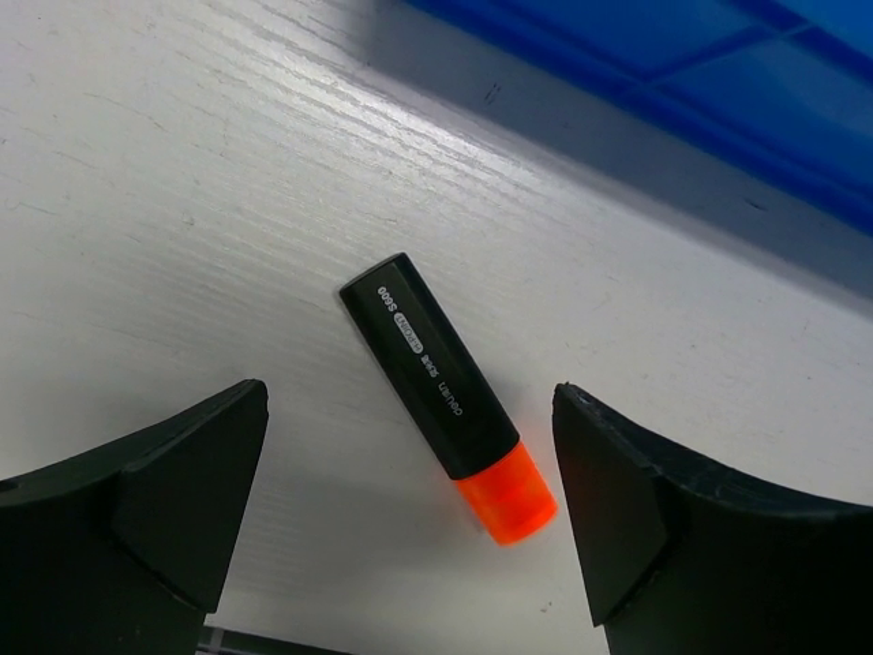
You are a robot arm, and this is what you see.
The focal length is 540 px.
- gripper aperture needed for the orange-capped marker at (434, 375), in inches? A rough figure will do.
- About 1 inch.
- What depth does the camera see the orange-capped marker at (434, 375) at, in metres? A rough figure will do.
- The orange-capped marker at (434, 375) sits about 0.17 metres away.
